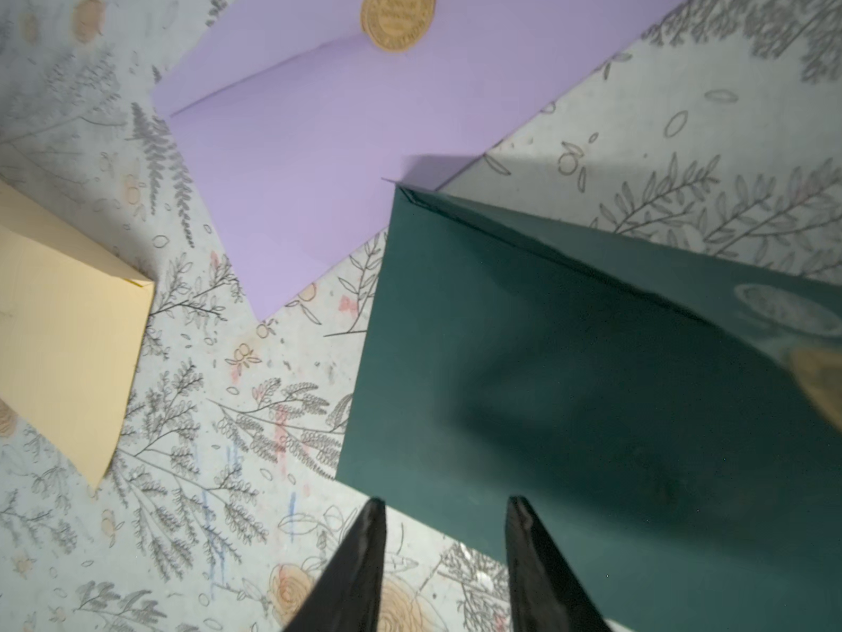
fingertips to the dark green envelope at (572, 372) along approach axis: 3 centimeters
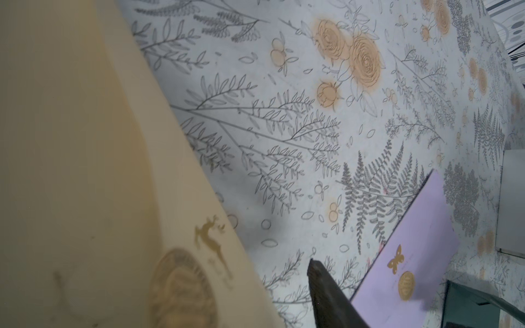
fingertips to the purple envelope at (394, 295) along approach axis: 4 centimeters
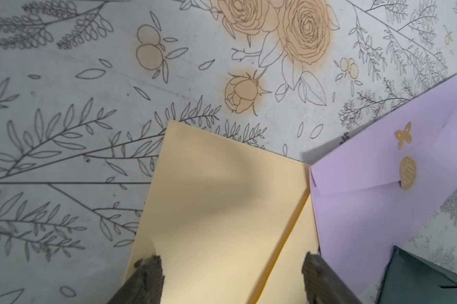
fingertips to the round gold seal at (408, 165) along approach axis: 10 centimeters
